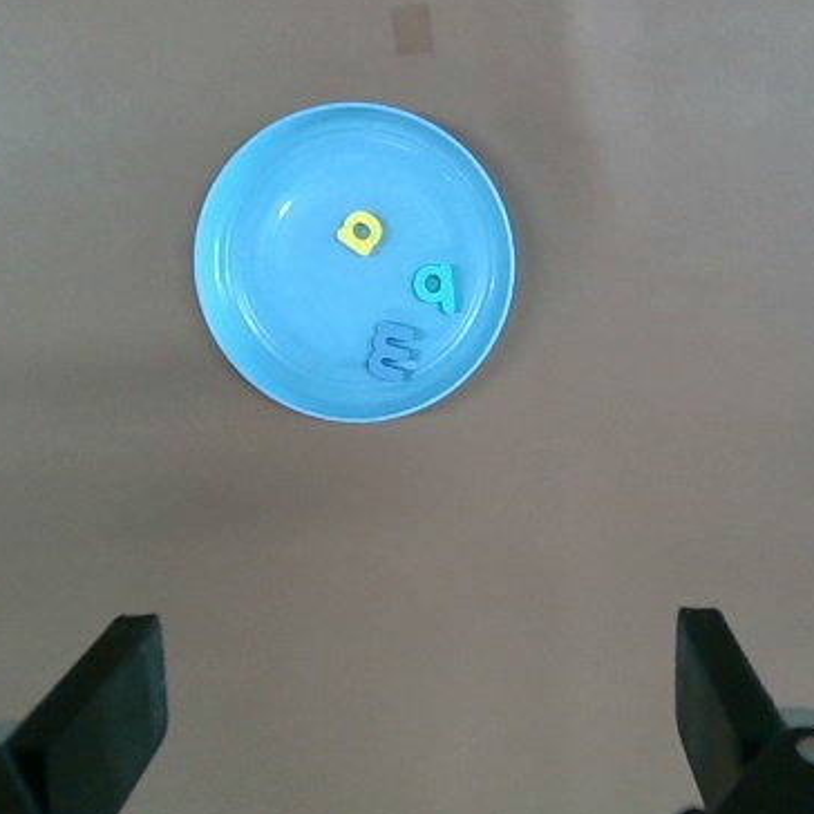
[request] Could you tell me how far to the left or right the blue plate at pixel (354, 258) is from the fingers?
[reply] 70 mm to the left.
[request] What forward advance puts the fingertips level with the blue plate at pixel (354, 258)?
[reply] About 395 mm.
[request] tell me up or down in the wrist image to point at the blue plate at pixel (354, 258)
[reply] Up.
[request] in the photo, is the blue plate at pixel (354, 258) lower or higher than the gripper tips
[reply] Higher.
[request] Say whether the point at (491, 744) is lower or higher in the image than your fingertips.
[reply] Lower.
